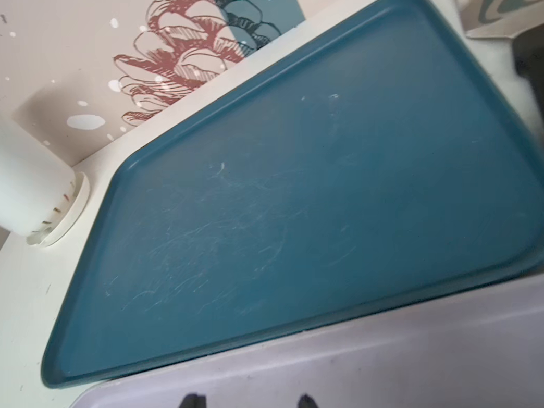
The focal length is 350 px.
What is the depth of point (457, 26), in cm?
26.2
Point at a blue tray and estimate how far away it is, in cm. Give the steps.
Pixel: (361, 188)
Endpoints: (46, 383), (506, 102)
Apparent span = sqrt((506 - 46)^2 + (383 - 102)^2) = 539 px
True span ≈ 37.7 cm
Depth = focal length * true span / apparent span = 350 * 37.7 / 539 = 24.5 cm
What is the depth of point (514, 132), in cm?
18.2
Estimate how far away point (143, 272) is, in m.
0.308
